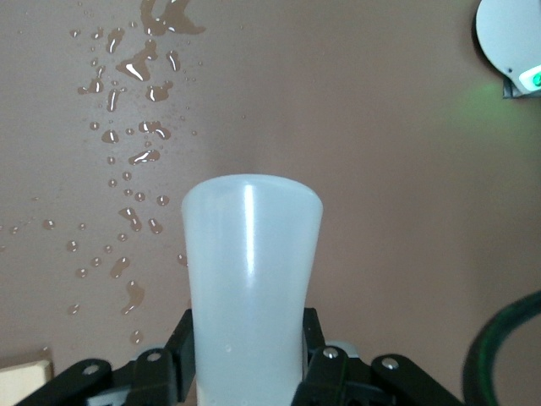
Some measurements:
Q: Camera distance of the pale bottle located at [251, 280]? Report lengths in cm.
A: 11.5cm
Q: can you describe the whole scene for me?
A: a black gripper is holding a translucent white, cup-like object over a plain brownish-grey surface. drops of liquid are scattered across the left side of the surface. a white device with a green light is at the top right, and a dark curved cable or hose is at the lower right.
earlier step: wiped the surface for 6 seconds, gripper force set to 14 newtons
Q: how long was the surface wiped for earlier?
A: 6 seconds
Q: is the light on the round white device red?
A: no, it's green
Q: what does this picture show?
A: a black gripper with a translucent white, cup-like object between its fingers, above a surface spotted with liquid drops.
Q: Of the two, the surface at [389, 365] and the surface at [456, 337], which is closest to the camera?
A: The surface at [389, 365]
